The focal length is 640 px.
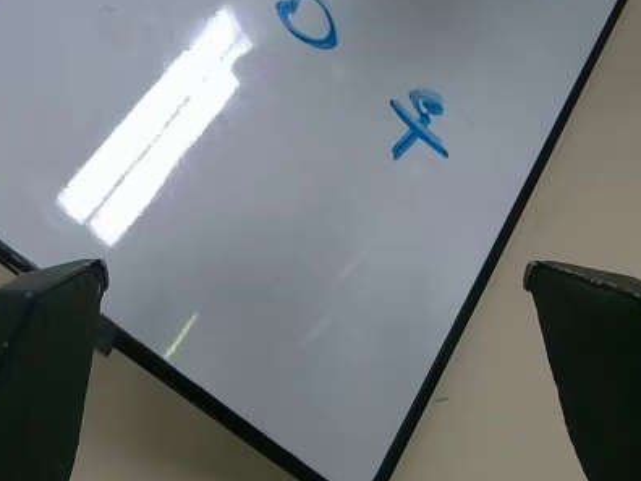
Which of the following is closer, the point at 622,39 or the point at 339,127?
the point at 339,127

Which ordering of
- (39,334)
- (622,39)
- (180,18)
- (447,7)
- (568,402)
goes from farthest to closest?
(622,39)
(447,7)
(180,18)
(568,402)
(39,334)

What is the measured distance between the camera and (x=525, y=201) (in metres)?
0.247

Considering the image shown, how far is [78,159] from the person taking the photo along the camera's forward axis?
18.2cm

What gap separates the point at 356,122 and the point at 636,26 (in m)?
0.173

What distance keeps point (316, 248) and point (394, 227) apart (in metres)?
0.030

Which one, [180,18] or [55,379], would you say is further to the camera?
[180,18]

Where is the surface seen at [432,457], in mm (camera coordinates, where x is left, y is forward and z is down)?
(-37, 214, 72)

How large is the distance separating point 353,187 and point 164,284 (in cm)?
7.3

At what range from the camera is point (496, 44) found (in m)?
0.261

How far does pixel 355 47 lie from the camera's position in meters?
0.232

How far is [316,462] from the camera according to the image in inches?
7.50

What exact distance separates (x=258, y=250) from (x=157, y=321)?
3.8 cm

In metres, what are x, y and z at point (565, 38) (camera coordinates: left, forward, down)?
(-0.105, 0.280, -0.087)

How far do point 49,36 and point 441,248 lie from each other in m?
0.146

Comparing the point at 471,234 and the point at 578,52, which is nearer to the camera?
the point at 471,234

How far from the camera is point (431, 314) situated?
0.218 m

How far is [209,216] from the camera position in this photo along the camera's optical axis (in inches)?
7.66

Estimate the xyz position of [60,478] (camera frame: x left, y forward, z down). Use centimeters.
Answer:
(3.4, 8.0, 3.1)

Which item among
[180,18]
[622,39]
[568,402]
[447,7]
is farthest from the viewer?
[622,39]

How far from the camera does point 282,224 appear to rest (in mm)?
204

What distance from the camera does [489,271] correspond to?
0.233 m
